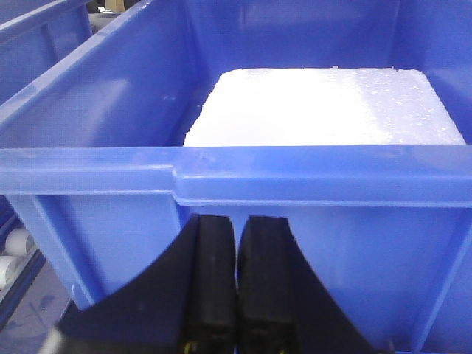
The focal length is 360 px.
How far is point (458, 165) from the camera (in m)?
0.130
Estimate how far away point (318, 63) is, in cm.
56.9
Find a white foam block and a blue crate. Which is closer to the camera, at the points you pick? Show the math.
White foam block: pixel (324, 107), depth ~ 37.6 cm
Blue crate: pixel (295, 220), depth ~ 16.0 cm
Comparison: 16.0 < 37.6
Closer to the camera: blue crate
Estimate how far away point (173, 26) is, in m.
0.496
